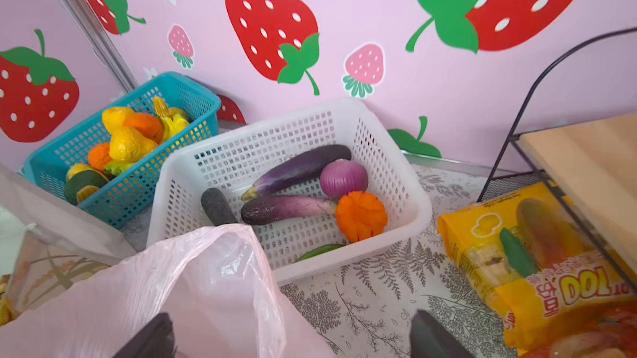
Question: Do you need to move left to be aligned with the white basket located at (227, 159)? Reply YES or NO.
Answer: YES.

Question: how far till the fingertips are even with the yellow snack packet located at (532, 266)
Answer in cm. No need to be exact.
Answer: About 14 centimeters, forward only.

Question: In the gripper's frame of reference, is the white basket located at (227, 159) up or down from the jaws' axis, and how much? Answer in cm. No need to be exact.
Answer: Move the gripper 13 centimeters down.

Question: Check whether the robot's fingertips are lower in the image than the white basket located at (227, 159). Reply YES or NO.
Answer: YES.

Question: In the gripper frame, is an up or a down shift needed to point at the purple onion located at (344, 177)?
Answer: Shift down.

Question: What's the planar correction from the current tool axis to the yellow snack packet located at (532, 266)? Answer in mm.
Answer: Shift 238 millimeters right and 117 millimeters down.

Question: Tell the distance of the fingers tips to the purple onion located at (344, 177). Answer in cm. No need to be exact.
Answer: About 34 centimeters straight-line.

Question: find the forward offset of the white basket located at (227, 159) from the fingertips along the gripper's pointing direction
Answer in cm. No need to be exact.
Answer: 39 centimeters or so.

